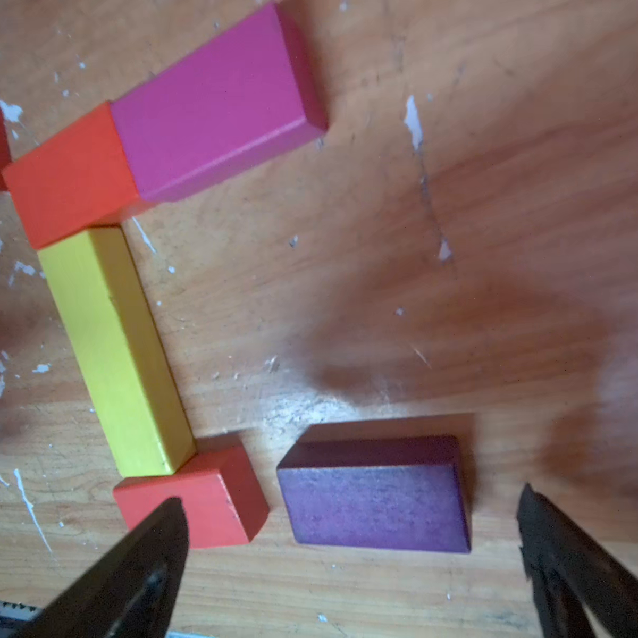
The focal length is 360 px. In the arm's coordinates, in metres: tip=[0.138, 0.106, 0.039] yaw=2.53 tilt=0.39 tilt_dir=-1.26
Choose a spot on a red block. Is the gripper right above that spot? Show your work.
Red block: at (217, 488)
Spot straight below the gripper: (371, 479)
Error right in the picture ≈ -0.057 m
Error up in the picture ≈ -0.016 m
Picture right, in the arm's axes = (cos(yaw), sin(yaw)) = (cos(2.53), sin(2.53)) = (-0.819, 0.574)
Picture up, in the arm's axes = (-sin(yaw), cos(yaw)) = (-0.574, -0.819)
Move = error right * picture right + error up * picture up = -0.057 * (-0.819, 0.574) + (-0.016) * (-0.574, -0.819) = (0.056, -0.020) m
New position = tip + move = (0.138, 0.106) + (0.056, -0.020) = (0.194, 0.086) m
Length of the move = sqrt(0.056^2 + (-0.020)^2) = 0.059 m
Lined up (within 0.02 m)? 0.059 >= 0.02, so no
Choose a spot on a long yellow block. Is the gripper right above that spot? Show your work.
Long yellow block: at (89, 269)
Spot straight below the gripper: (371, 479)
Error right in the picture ≈ -0.104 m
Error up in the picture ≈ 0.055 m
Picture right, in the arm's axes = (cos(yaw), sin(yaw)) = (cos(2.53), sin(2.53)) = (-0.819, 0.574)
Picture up, in the arm's axes = (-sin(yaw), cos(yaw)) = (-0.574, -0.819)
Move = error right * picture right + error up * picture up = -0.104 * (-0.819, 0.574) + 0.055 * (-0.574, -0.819) = (0.054, -0.105) m
New position = tip + move = (0.138, 0.106) + (0.054, -0.105) = (0.192, 0.001) m
Length of the move = sqrt(0.054^2 + (-0.105)^2) = 0.118 m
Lined up (within 0.02 m)? 0.118 >= 0.02, so no
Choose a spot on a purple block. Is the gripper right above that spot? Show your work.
Purple block: at (231, 107)
Spot straight below the gripper: (371, 479)
Error right in the picture ≈ -0.041 m
Error up in the picture ≈ 0.100 m
Picture right, in the arm's axes = (cos(yaw), sin(yaw)) = (cos(2.53), sin(2.53)) = (-0.819, 0.574)
Picture up, in the arm's axes = (-sin(yaw), cos(yaw)) = (-0.574, -0.819)
Move = error right * picture right + error up * picture up = -0.041 * (-0.819, 0.574) + 0.100 * (-0.574, -0.819) = (-0.024, -0.105) m
New position = tip + move = (0.138, 0.106) + (-0.024, -0.105) = (0.114, 0.001) m
Length of the move = sqrt((-0.024)^2 + (-0.105)^2) = 0.108 m
Lined up (within 0.02 m)? 0.108 >= 0.02, so no
